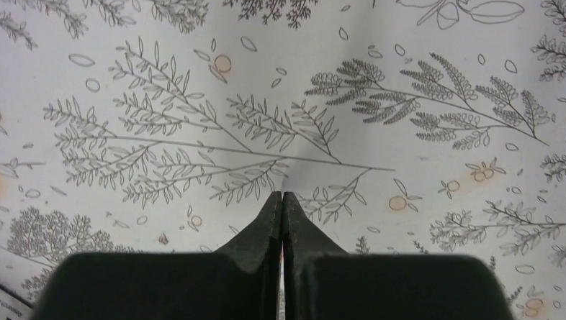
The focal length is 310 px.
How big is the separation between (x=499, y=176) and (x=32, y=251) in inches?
10.12

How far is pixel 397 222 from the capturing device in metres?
0.16

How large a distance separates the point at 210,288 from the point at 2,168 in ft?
0.63

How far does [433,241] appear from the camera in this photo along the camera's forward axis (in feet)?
0.54

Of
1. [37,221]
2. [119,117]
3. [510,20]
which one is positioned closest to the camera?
[510,20]

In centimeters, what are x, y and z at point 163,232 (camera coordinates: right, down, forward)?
(-6.6, 4.0, 17.1)

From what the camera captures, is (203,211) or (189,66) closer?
(189,66)

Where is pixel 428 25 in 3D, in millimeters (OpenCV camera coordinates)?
(60, -55, 126)

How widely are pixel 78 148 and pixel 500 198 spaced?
8.35 inches

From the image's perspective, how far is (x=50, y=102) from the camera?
0.483 feet

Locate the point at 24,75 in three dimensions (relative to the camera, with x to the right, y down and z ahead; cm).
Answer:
(-12.0, -3.9, 14.3)

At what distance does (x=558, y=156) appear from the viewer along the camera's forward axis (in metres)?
0.14

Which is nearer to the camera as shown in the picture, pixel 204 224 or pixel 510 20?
pixel 510 20

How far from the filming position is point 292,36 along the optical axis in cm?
13.1

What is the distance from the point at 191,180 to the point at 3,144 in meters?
0.10

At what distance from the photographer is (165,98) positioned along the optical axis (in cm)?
14.3

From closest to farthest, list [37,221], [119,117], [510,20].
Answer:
[510,20] < [119,117] < [37,221]

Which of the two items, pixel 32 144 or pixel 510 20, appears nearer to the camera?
pixel 510 20

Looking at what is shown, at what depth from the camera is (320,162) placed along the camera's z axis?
0.15 m

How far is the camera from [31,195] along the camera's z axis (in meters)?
0.17

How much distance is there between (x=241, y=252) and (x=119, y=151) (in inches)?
4.27

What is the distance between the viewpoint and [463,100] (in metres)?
0.14

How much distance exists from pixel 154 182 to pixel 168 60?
0.06m
